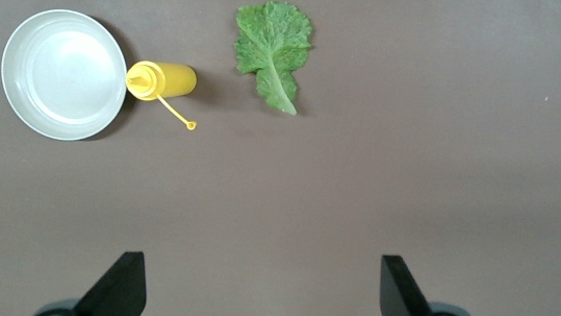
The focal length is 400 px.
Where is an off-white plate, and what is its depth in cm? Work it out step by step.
Position in the image: (62, 63)
Edge pixels: (63, 10), (63, 140)
Size in pixels = 140 - 10 = 130 px
Physical size ≈ 19.8 cm
Distance = focal length × physical size / size in pixels = 400 × 19.8 / 130 = 60.9 cm
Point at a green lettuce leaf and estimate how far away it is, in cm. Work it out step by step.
Position in the image: (273, 45)
Edge pixels: (268, 104), (275, 2)
Size in pixels = √((275 - 268)² + (104 - 2)²) = 102 px
Physical size ≈ 15.1 cm
Distance = focal length × physical size / size in pixels = 400 × 15.1 / 102 = 59.2 cm
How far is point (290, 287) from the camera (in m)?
0.654
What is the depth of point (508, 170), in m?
0.612
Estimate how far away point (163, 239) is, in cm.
65.8
